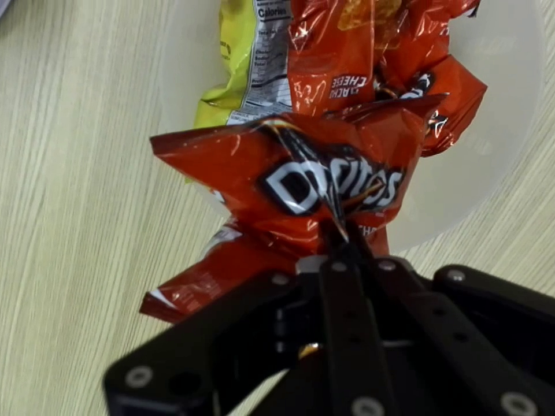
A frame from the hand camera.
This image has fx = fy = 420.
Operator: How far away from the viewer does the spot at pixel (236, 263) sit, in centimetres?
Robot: 15.3 cm
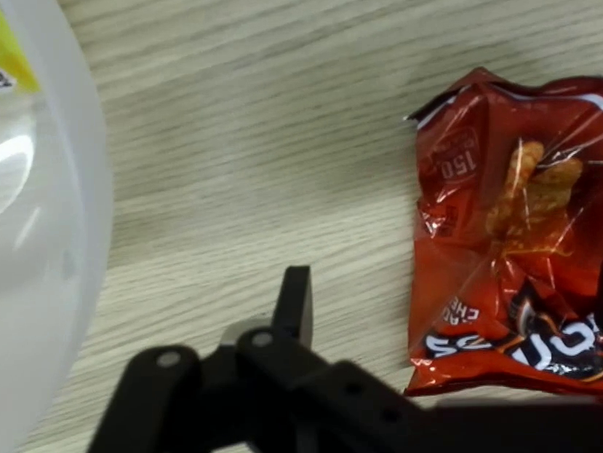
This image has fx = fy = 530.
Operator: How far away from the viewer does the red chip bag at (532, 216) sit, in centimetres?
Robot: 17.4 cm
